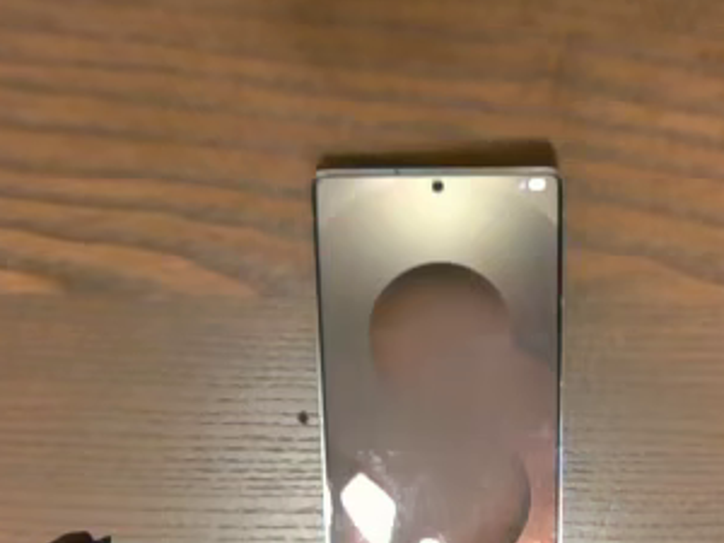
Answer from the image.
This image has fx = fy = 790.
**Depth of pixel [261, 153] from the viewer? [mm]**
246 millimeters.

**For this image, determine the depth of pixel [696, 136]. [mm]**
235 millimeters.

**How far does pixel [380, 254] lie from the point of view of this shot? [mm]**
241 millimeters.

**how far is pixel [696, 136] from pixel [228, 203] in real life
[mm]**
146 millimeters.

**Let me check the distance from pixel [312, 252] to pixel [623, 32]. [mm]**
117 millimeters.

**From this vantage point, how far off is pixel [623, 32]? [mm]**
232 millimeters.

